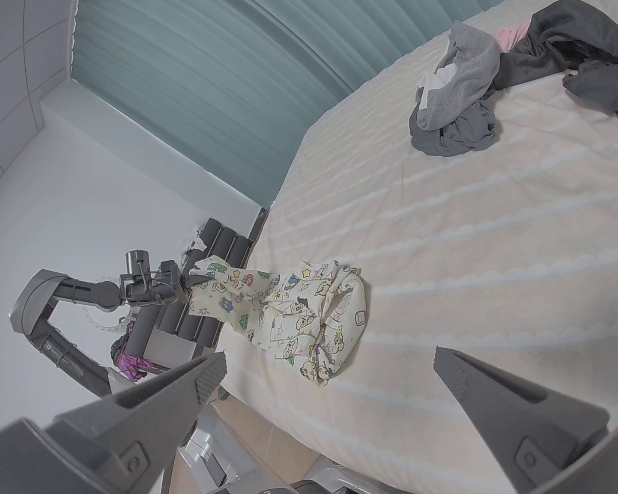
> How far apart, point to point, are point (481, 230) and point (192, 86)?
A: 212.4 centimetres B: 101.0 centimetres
A
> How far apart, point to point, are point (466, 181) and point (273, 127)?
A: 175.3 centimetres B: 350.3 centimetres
A
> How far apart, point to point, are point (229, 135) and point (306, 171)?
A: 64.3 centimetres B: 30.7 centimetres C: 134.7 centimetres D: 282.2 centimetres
C
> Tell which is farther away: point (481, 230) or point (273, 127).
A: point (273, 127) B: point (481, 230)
A
